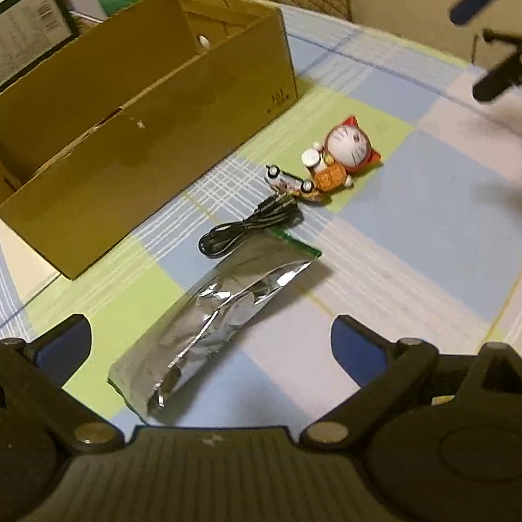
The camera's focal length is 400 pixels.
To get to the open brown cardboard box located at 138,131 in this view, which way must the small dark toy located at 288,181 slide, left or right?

Left.

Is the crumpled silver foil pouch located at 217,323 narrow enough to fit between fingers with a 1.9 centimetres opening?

No.

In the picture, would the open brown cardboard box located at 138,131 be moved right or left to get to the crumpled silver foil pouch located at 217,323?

Right.

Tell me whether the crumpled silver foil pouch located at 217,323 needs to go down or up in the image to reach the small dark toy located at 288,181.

Up.

